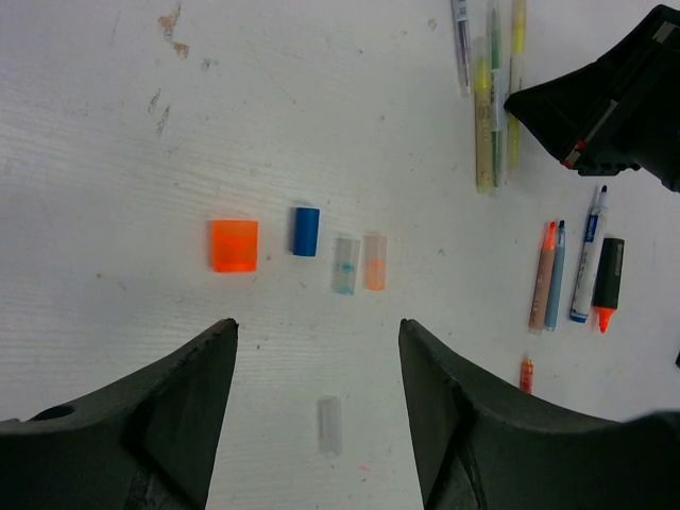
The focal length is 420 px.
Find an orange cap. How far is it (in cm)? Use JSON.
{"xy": [235, 236], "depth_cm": 24.5}
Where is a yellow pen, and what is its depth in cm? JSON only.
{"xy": [482, 69], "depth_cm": 32.8}
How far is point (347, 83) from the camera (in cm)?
27.9
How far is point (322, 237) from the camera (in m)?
0.28
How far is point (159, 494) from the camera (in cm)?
8.3
